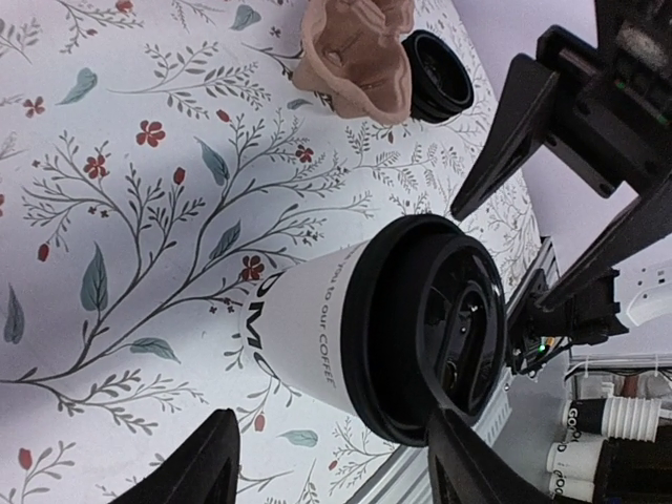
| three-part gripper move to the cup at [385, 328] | right: 1.5 centimetres, up: 2.2 centimetres and forward: 1.9 centimetres |
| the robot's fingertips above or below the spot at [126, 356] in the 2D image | below |
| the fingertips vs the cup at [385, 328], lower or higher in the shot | lower |
